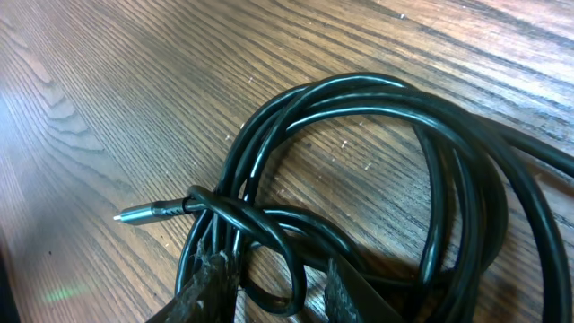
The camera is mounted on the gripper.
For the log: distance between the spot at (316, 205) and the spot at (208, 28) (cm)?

12

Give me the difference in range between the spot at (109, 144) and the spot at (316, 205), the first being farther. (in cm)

9

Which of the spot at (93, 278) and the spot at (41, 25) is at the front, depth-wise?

spot at (93, 278)

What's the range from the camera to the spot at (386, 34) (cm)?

11

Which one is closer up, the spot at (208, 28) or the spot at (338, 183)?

spot at (338, 183)

